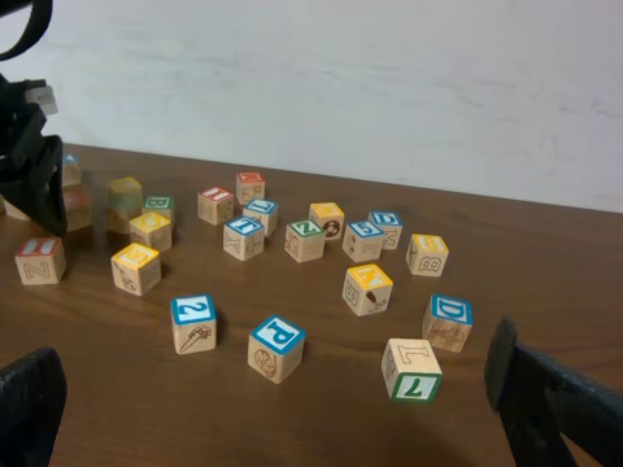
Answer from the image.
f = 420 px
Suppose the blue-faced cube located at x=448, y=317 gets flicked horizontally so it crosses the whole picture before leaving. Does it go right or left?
Left

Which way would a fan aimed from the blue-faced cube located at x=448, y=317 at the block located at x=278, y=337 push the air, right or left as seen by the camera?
Left

